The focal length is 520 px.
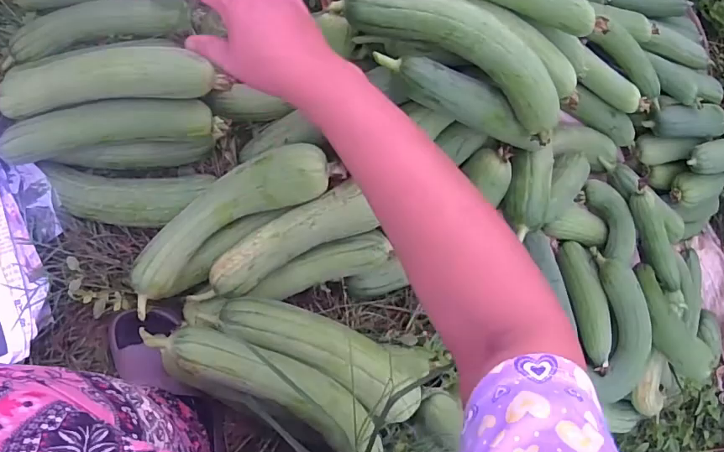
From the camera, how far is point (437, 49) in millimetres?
530

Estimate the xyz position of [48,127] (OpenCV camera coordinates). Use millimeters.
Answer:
(-323, -119, 475)

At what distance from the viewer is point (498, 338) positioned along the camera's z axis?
1.041 ft

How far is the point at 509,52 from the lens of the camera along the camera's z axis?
48.4cm

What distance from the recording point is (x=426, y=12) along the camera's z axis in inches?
18.65

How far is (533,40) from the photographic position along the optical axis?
0.526 metres

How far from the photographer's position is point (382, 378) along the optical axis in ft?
1.752

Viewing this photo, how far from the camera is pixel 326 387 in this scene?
495mm

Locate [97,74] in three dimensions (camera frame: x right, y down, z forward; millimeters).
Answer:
(-252, -164, 459)

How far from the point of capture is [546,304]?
0.312m

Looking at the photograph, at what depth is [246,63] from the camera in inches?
14.13

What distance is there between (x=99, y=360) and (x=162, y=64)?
0.366m

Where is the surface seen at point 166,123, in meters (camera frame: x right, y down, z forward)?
(-0.198, -0.113, 0.509)

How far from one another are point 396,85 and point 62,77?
1.126 feet
